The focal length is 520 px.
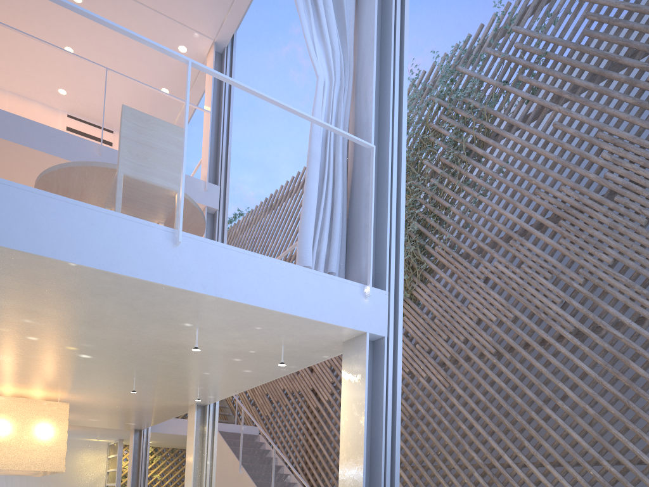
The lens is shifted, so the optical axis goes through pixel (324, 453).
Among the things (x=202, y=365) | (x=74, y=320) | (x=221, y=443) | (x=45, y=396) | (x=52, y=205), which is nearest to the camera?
(x=52, y=205)

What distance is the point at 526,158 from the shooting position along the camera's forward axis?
3.39 metres

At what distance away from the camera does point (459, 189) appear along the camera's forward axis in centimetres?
389

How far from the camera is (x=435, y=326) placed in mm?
3904

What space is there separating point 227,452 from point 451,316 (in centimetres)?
252

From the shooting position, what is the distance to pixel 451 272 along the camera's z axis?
389 cm

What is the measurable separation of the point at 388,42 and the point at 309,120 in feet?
1.91

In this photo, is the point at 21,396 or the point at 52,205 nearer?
the point at 52,205

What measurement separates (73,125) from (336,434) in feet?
11.0

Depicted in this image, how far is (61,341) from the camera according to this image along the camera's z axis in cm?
203

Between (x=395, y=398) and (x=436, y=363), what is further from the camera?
(x=436, y=363)

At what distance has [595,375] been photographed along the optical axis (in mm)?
2944

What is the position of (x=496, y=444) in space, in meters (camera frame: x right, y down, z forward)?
(1.13, -0.06, 3.42)

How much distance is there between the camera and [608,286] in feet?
9.60

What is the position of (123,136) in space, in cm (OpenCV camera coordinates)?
(-59, -93, 154)

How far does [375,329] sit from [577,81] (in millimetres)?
2634

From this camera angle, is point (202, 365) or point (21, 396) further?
point (21, 396)

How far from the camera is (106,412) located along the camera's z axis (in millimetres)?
3921

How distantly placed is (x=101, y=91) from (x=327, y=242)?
3477 millimetres

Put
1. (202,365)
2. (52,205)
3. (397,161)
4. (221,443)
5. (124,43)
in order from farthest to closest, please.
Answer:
(221,443) → (124,43) → (202,365) → (397,161) → (52,205)

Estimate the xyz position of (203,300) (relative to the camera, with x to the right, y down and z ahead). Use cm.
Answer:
(-36, -45, 155)

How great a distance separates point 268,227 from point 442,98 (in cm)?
259

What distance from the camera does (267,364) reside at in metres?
2.30
